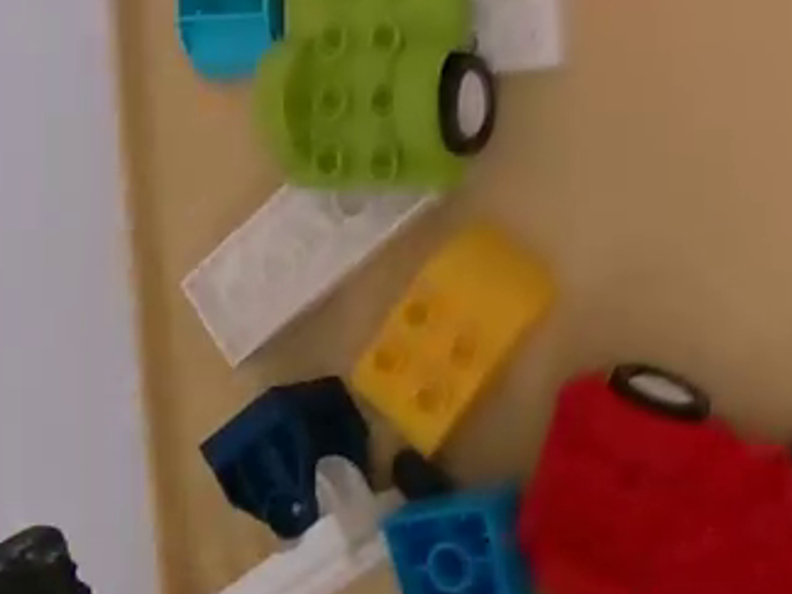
the yellow block at pixel column 455, row 336 aperture needed ... 3.4 centimetres.
distance from camera to the green wheeled block at pixel column 360, row 11 ... 25.2 centimetres.
true length of the yellow block at pixel column 455, row 336 ... 6.1 centimetres.
more distant: the red wheeled block at pixel column 719, row 536 or the white block at pixel column 304, row 267 ... The white block.
depth at the yellow block at pixel column 455, row 336 ... 25.4 centimetres.
